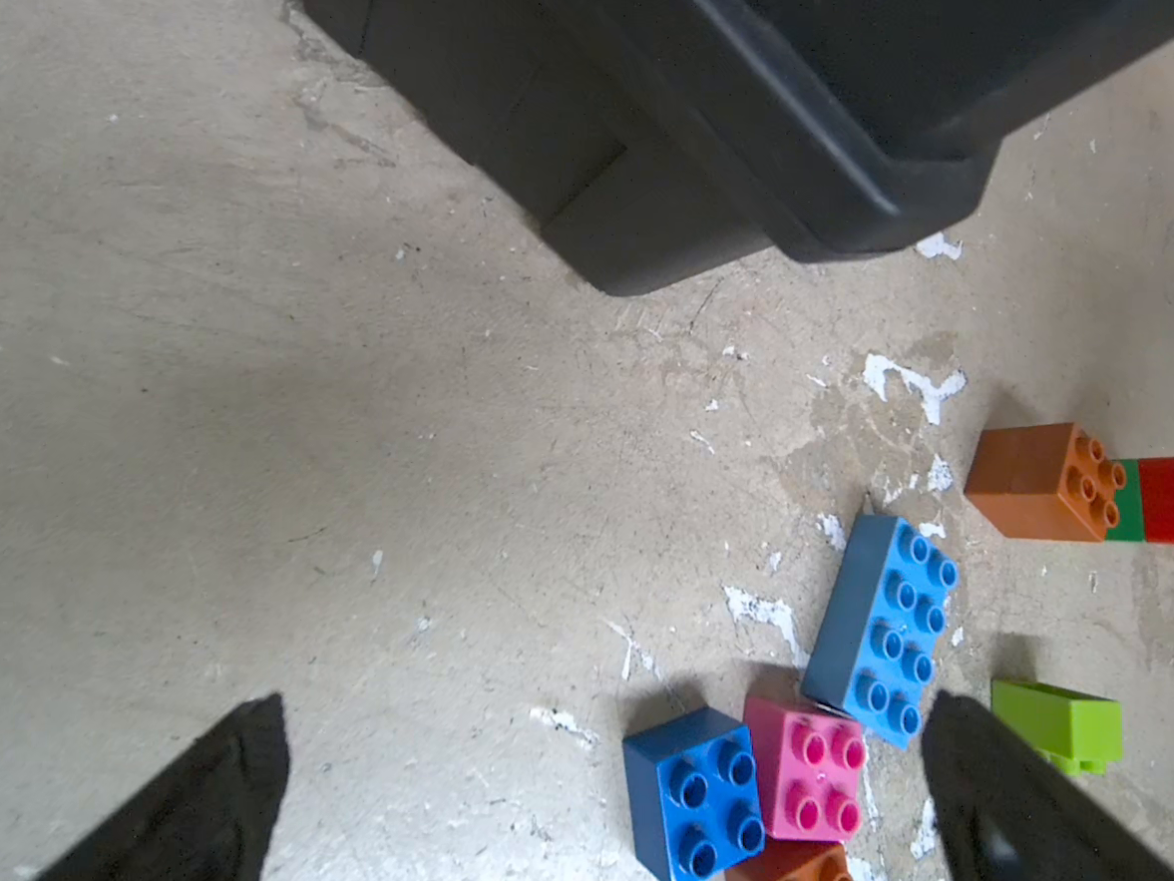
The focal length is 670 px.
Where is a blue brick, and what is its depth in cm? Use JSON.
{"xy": [691, 758], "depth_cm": 18.3}
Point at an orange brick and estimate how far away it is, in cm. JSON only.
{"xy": [1043, 480], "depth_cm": 25.6}
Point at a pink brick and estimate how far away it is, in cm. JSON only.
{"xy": [811, 750], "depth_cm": 20.0}
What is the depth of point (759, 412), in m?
0.237
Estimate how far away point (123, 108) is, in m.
0.161
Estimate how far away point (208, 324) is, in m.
0.162
